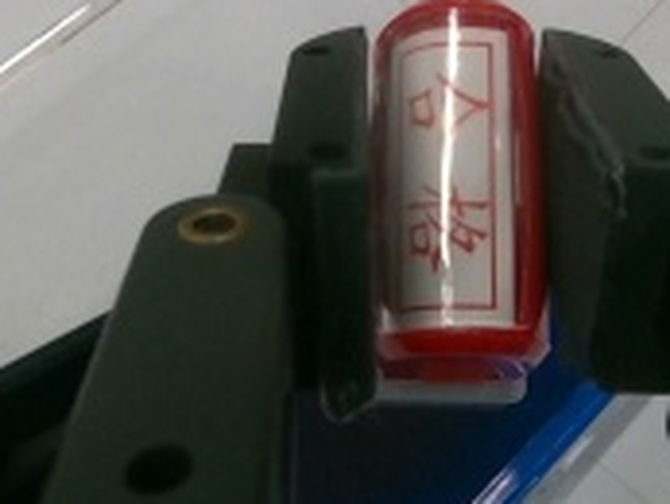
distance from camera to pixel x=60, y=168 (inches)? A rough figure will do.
about 10 in
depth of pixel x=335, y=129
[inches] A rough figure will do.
about 3 in
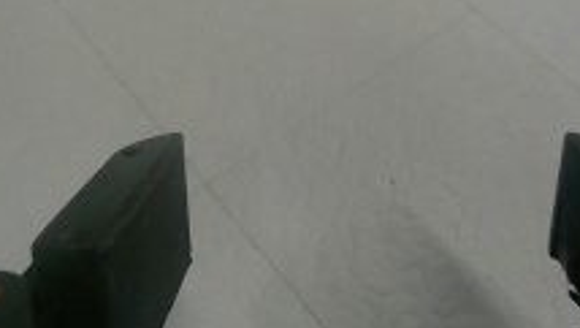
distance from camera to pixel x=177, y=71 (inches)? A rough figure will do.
about 6 in
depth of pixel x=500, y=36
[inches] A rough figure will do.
about 6 in
